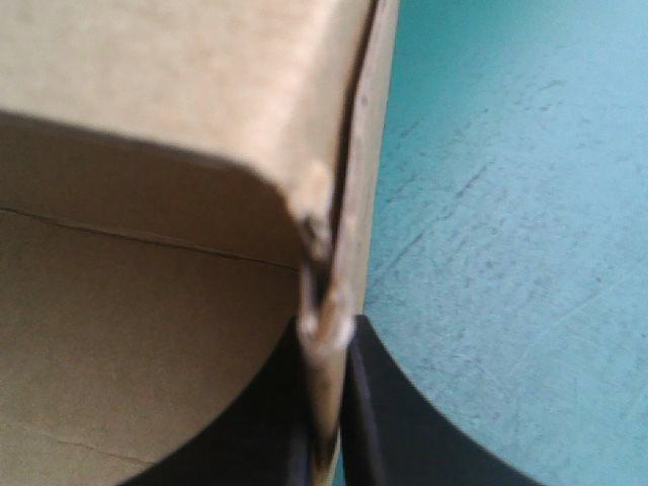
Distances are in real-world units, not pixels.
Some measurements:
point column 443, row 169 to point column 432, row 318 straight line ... 8 cm.
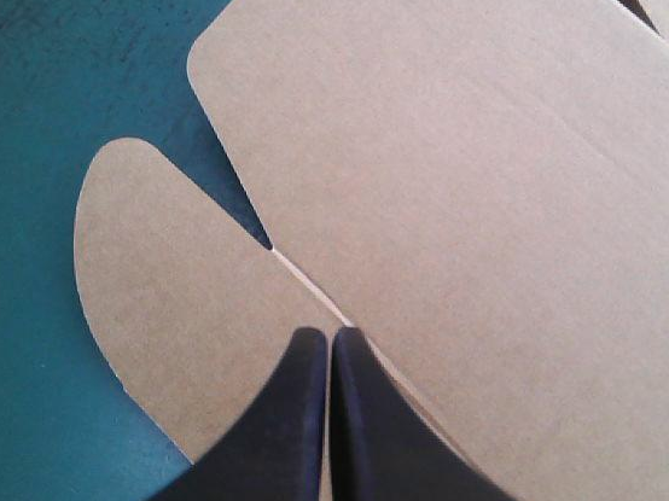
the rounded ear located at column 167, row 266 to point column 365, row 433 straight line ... 24 cm.
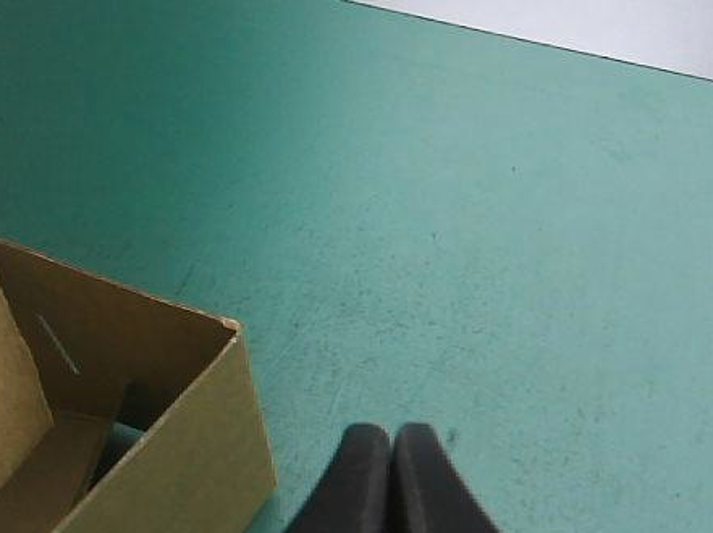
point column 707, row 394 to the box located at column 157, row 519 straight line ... 34 cm.
